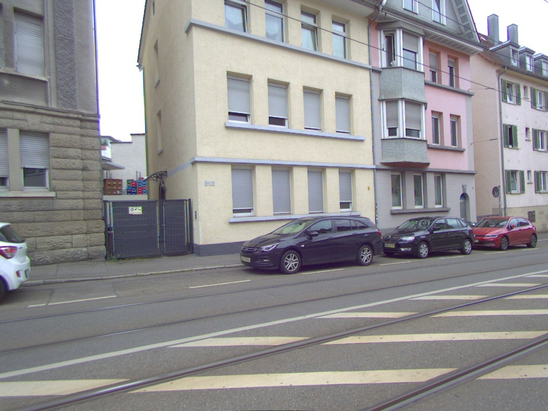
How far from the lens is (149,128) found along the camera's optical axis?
61.0 ft

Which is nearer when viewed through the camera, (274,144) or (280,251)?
(280,251)

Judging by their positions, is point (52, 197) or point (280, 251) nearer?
point (280, 251)

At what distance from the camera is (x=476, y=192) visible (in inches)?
899

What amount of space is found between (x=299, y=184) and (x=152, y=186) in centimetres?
893

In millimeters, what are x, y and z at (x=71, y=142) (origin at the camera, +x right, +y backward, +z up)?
(-6037, -10183, 1817)

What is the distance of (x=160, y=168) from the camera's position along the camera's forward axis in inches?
650

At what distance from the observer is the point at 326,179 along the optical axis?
573 inches

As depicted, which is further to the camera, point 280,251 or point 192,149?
point 192,149

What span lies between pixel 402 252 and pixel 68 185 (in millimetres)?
11589

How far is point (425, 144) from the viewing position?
59.1 feet

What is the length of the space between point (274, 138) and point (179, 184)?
4.11 metres

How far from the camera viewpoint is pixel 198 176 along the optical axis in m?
11.7

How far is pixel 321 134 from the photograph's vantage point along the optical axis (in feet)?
47.6

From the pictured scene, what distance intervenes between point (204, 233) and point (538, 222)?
25132 mm

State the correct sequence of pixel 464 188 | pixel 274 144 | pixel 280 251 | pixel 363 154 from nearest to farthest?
pixel 280 251
pixel 274 144
pixel 363 154
pixel 464 188

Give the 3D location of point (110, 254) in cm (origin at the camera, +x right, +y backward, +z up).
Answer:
(-534, -1108, -154)

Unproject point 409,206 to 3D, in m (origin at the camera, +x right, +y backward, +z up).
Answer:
(6.91, -17.06, -0.06)

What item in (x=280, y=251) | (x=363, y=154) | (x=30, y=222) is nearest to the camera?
(x=280, y=251)

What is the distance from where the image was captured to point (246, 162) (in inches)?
497

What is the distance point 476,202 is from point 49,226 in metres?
24.2

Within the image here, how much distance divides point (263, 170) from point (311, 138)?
2711 millimetres

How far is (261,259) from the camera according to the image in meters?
8.68
